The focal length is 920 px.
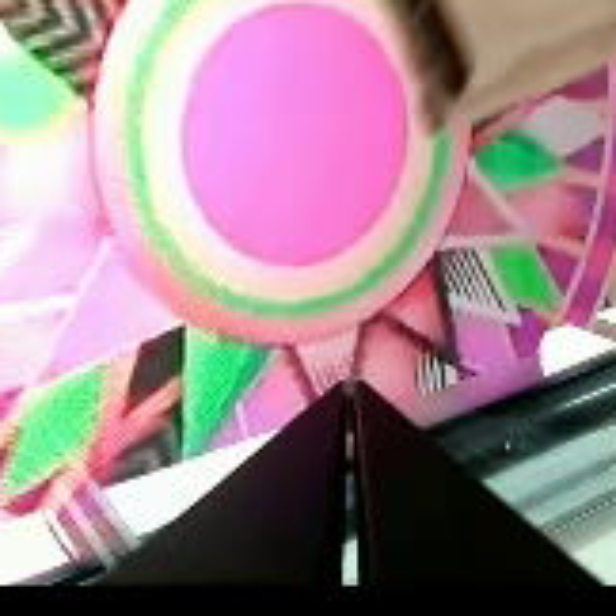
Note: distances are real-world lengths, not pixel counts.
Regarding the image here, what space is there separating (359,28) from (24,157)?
9.7 cm

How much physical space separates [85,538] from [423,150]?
14.6cm

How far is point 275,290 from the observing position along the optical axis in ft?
0.843

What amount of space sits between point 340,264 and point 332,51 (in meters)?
0.061

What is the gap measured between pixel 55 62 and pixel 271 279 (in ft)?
0.271

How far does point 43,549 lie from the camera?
241mm

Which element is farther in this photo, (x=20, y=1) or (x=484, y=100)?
(x=484, y=100)

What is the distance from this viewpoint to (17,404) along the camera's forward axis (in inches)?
8.91

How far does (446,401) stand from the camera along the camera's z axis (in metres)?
0.304

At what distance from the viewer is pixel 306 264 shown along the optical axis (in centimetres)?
26.0

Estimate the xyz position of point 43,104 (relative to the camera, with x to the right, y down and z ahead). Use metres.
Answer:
(-0.061, -0.047, 0.209)

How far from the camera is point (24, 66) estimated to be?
0.205 m

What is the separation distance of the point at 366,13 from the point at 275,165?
49mm

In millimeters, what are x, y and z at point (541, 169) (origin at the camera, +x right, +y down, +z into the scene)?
(77, -46, 299)

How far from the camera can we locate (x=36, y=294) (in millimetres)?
221

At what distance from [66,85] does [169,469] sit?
4.21 inches

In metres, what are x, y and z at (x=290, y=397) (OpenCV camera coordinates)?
(-0.005, 0.026, 0.270)

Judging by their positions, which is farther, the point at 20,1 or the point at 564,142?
the point at 564,142

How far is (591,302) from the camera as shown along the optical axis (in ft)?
1.082

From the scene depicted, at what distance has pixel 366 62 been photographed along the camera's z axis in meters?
0.251
